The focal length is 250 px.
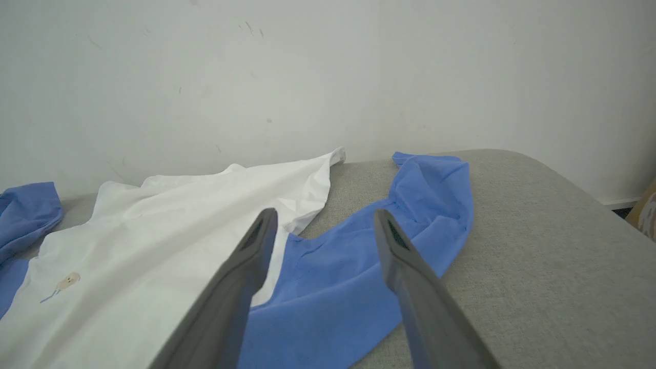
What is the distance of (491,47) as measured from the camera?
0.442 metres

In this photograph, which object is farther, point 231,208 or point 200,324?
point 231,208

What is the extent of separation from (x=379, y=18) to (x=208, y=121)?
376 mm

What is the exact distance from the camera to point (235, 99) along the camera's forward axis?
1.618 ft

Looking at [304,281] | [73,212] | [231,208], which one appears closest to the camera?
[304,281]

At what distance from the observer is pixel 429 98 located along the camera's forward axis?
49.8 cm

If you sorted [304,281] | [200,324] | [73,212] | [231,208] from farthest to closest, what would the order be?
[73,212] > [231,208] > [304,281] > [200,324]

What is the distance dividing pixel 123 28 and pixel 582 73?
2.784 ft

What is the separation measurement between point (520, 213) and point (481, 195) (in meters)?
0.046

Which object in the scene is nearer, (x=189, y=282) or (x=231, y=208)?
(x=189, y=282)

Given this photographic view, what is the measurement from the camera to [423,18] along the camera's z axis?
1.368 ft

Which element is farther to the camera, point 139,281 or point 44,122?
point 44,122

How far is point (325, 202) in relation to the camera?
319 mm

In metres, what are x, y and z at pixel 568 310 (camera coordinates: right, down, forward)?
(0.180, 0.094, 0.179)

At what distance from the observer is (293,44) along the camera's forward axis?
0.438 m

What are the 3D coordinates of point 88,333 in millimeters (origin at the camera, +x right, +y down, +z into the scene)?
(-194, 122, 196)

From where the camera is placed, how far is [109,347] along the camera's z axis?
184mm

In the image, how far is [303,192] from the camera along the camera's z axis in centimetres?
33.2

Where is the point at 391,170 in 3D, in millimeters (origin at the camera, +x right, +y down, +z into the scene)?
(98, -20, 381)

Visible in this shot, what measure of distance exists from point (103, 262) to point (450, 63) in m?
0.592

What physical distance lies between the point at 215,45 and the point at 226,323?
49.4 centimetres

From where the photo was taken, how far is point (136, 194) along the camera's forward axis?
1.136 ft

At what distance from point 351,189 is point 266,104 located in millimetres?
275
